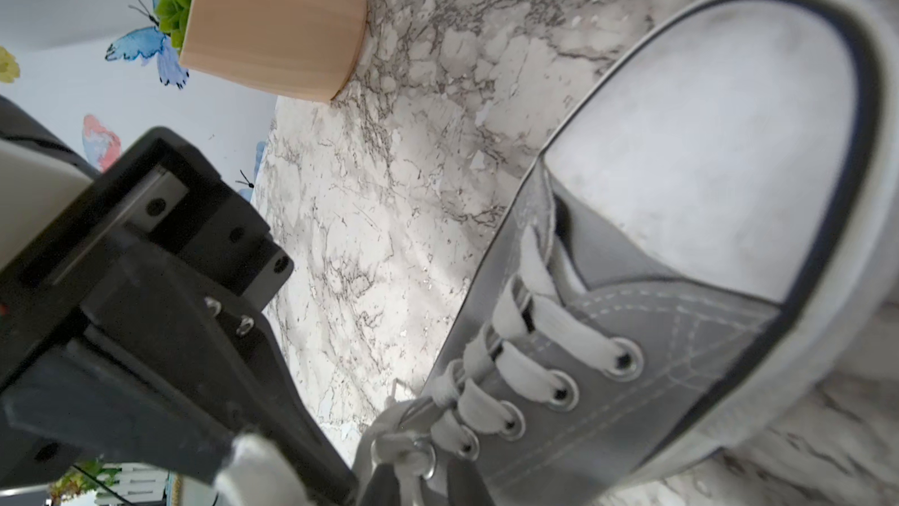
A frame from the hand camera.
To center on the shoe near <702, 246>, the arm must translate right.
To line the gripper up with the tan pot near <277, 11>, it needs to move one hundred two millimetres to the left.
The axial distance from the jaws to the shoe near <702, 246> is eight millimetres.
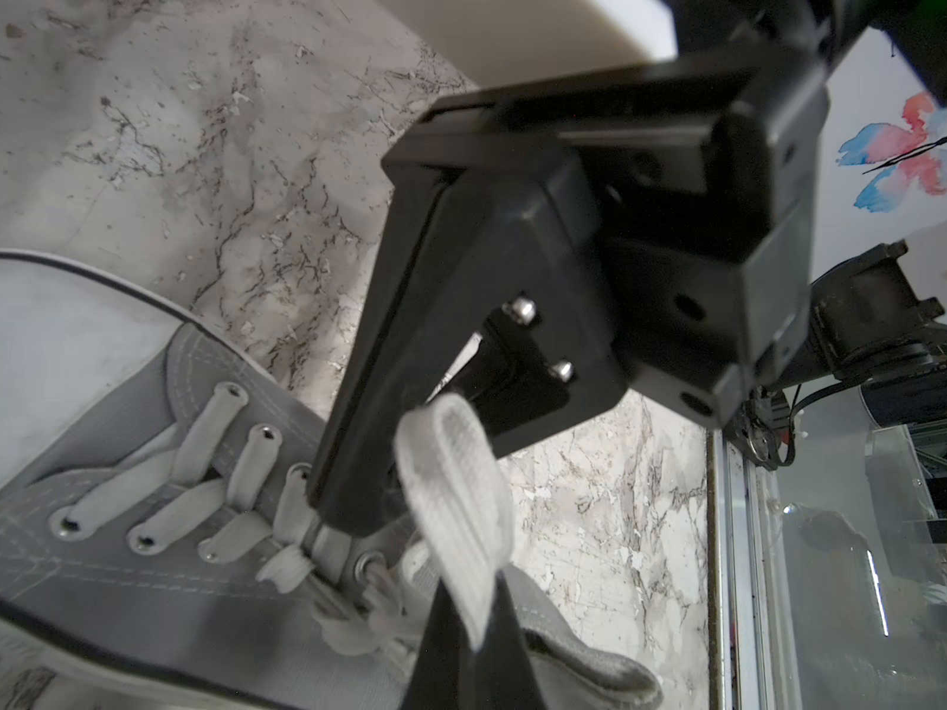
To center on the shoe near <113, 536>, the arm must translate left.
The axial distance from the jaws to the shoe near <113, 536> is eleven millimetres.
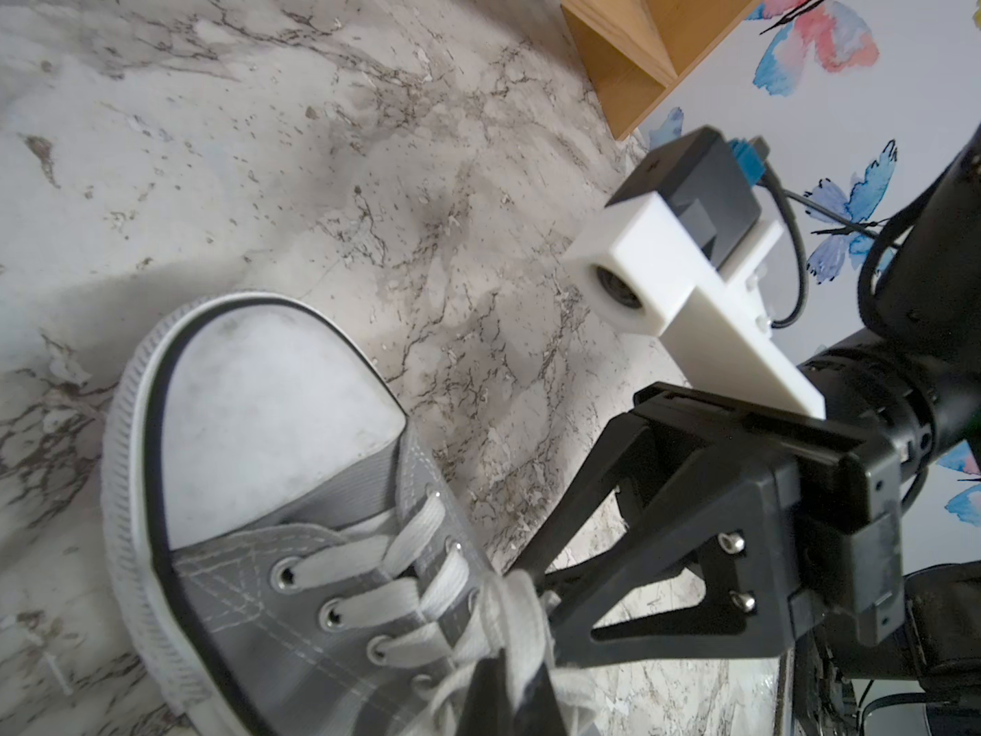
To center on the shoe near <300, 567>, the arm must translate left.
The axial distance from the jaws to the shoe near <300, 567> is twenty-four millimetres.
